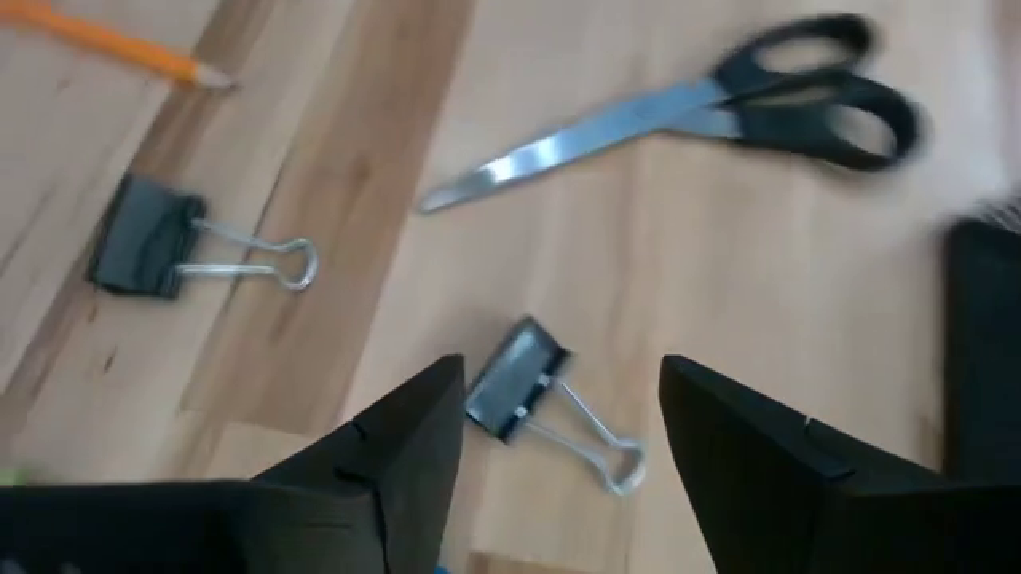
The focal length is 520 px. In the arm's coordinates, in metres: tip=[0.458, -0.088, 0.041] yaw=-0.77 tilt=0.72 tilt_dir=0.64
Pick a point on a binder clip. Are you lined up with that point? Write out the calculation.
Binder clip: pixel (522, 373)
Going straight down, the gripper lands at: (534, 402)
Gap right in the image ≈ -0.003 m
Gap up in the image ≈ 0.008 m
Image right, in the arm's axes = (cos(yaw), sin(yaw)) = (cos(-0.77), sin(-0.77)) = (0.718, -0.696)
Image up, in the arm's axes = (-sin(yaw), cos(yaw)) = (0.696, 0.718)
Move = gap right × image right + gap up × image up = -0.003 × (0.718, -0.696) + 0.008 × (0.696, 0.718) = (0.003, 0.008) m
Goal = tip + move = (0.458, -0.088) + (0.003, 0.008) = (0.461, -0.080) m
Length of the move = √(0.003² + 0.008²) = 0.009 m
Lined up (within 0.02 m)? 0.009 < 0.02, so yes
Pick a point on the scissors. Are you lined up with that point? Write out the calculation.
Scissors: pixel (710, 106)
Going straight down, the gripper lands at: (534, 402)
Gap right in the image ≈ 0.068 m
Gap up in the image ≈ 0.112 m
Image right, in the arm's axes = (cos(yaw), sin(yaw)) = (cos(-0.77), sin(-0.77)) = (0.718, -0.696)
Image up, in the arm's axes = (-sin(yaw), cos(yaw)) = (0.696, 0.718)
Move = gap right × image right + gap up × image up = 0.068 × (0.718, -0.696) + 0.112 × (0.696, 0.718) = (0.127, 0.033) m
Goal = tip + move = (0.458, -0.088) + (0.127, 0.033) = (0.585, -0.055) m
Length of the move = √(0.127² + 0.033²) = 0.131 m
Lined up (within 0.02 m)? 0.131 ≥ 0.02, so no
